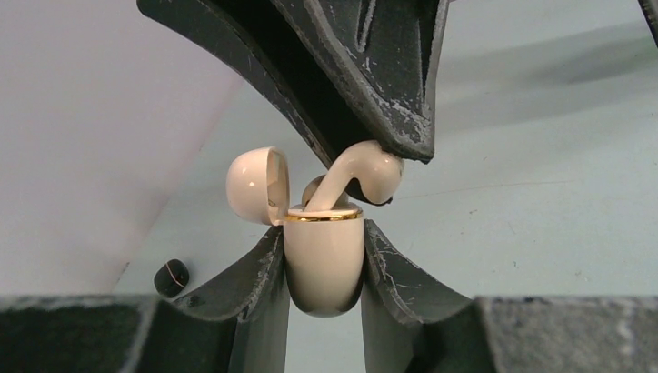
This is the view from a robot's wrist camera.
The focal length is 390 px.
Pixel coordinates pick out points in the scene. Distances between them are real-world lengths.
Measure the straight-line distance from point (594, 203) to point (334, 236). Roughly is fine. approx. 33 centimeters
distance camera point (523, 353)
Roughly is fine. approx. 3 centimeters
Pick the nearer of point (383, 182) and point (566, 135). point (383, 182)
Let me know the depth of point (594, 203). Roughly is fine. approx. 33 centimeters
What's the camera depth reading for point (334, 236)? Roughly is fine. approx. 10 centimeters
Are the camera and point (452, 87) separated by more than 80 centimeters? nope
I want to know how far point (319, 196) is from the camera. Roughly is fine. approx. 11 centimeters
